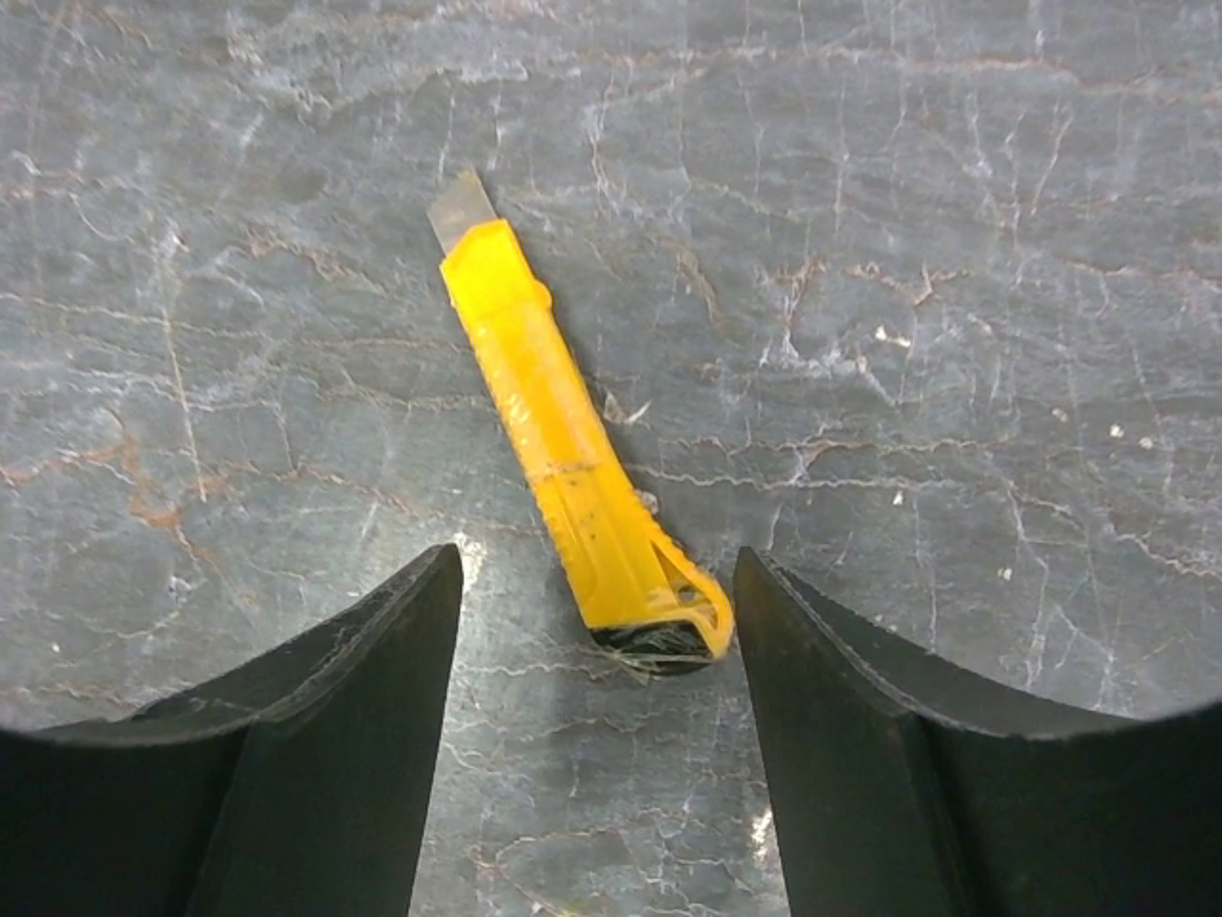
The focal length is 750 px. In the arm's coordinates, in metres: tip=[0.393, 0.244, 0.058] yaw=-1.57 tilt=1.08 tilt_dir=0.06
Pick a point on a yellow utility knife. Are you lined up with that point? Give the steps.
Yellow utility knife: pixel (652, 606)
Where the gripper would land, going straight down: (613, 573)
Error right in the image ≈ 0.009 m
Error up in the image ≈ -0.008 m
Image right, in the arm's axes = (cos(yaw), sin(yaw)) = (cos(-1.57), sin(-1.57)) = (0.001, -1.000)
Image up, in the arm's axes = (-sin(yaw), cos(yaw)) = (1.000, 0.001)
Move = error right · image right + error up · image up = 0.009 · (0.001, -1.000) + (-0.008) · (1.000, 0.001) = (-0.008, -0.009) m
New position = tip + move = (0.393, 0.244) + (-0.008, -0.009) = (0.385, 0.235) m
Length of the move = √((-0.008)² + (-0.009)²) = 0.012 m
Lined up (within 0.02 m)? 0.012 < 0.02, so yes
